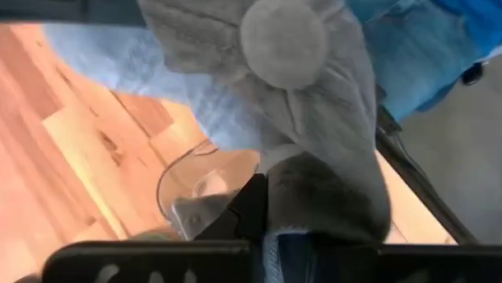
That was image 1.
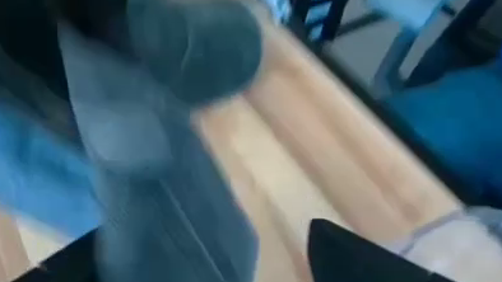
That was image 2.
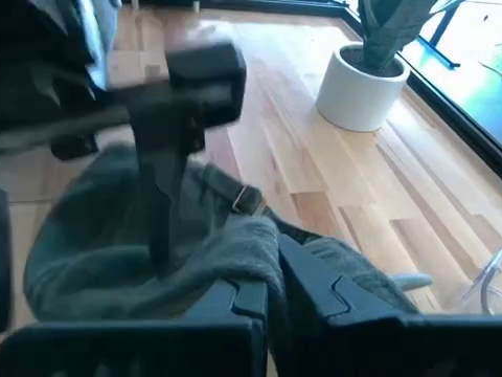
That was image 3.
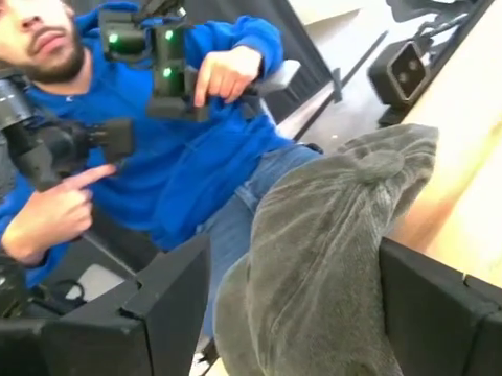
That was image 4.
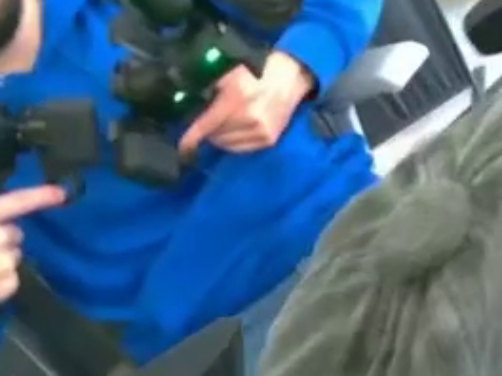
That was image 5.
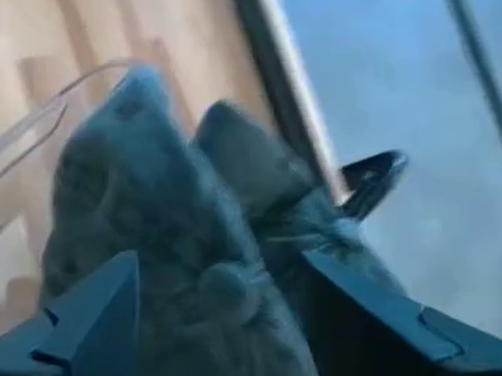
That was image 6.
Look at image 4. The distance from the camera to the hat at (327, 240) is 10.5 cm.
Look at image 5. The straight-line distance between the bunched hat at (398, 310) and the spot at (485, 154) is 3.3 cm.
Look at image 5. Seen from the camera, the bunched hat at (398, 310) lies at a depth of 10.4 cm.
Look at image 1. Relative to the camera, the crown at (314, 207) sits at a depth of 7.6 cm.
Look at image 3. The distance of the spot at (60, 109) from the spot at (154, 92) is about 4.4 cm.
